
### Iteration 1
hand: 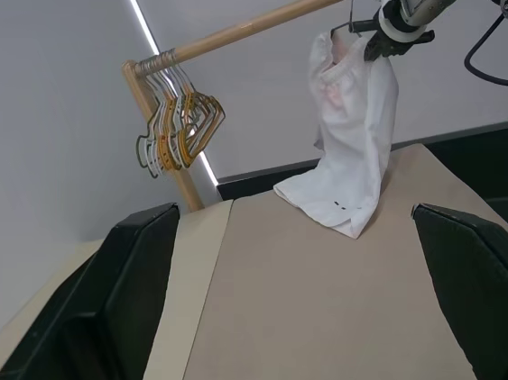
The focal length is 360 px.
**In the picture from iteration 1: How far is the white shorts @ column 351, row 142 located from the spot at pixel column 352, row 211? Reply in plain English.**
It's about 5.0 in.


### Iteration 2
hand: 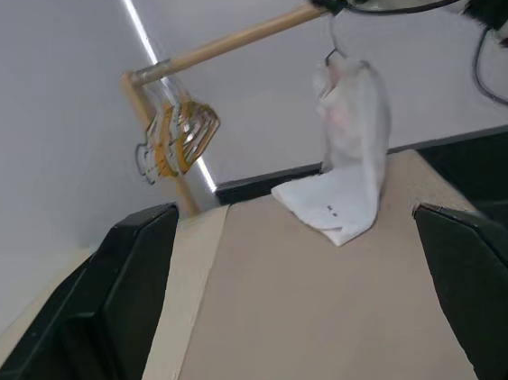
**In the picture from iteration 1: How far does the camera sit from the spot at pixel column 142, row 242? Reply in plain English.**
Estimated at 3.0 in.

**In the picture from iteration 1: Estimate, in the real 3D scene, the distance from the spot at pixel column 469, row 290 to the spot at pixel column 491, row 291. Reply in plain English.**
roughly 0.3 in

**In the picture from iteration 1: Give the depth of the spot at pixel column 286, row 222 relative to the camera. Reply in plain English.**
23.3 in.

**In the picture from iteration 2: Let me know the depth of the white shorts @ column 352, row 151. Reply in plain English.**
Close to 24.6 in.

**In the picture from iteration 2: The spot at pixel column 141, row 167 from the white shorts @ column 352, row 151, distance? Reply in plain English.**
The distance is about 14.8 in.

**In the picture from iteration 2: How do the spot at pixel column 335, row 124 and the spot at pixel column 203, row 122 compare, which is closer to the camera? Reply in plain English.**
Going with the spot at pixel column 335, row 124.

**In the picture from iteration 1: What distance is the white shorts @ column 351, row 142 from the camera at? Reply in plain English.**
23.6 in.

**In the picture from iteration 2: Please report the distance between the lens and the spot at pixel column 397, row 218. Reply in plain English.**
It's about 19.7 in away.

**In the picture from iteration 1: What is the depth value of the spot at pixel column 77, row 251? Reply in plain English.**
I'd estimate 31.5 in.

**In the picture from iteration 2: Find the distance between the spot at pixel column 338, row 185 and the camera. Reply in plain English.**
Roughly 26.1 in from the viewpoint.

